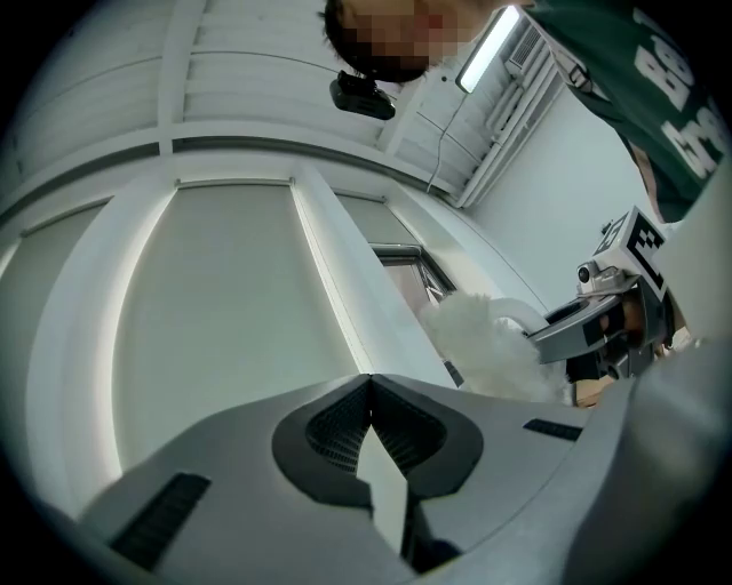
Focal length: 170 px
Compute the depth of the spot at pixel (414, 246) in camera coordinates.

approximately 1186 mm

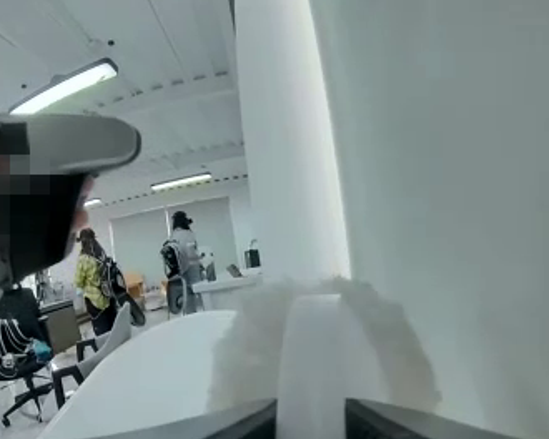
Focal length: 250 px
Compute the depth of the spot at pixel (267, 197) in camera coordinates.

approximately 495 mm

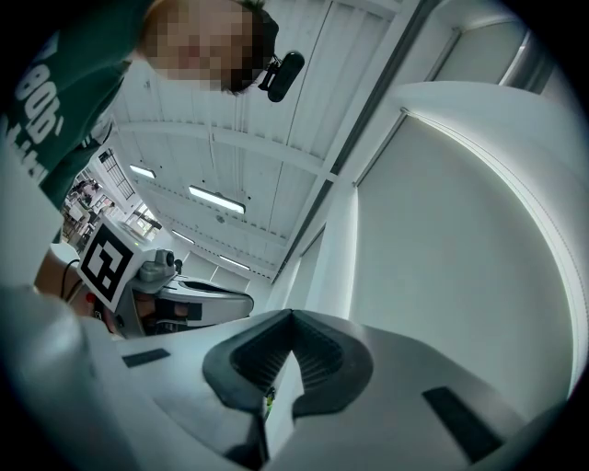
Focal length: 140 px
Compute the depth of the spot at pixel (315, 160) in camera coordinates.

approximately 1452 mm

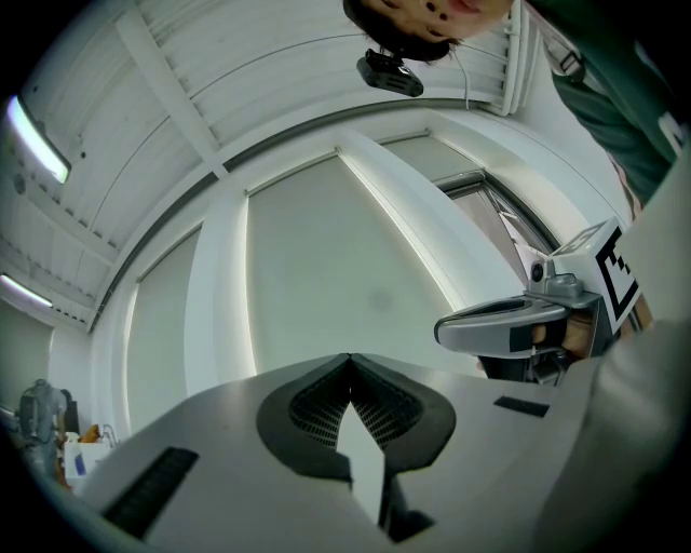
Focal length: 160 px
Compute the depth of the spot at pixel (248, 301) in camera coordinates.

approximately 653 mm

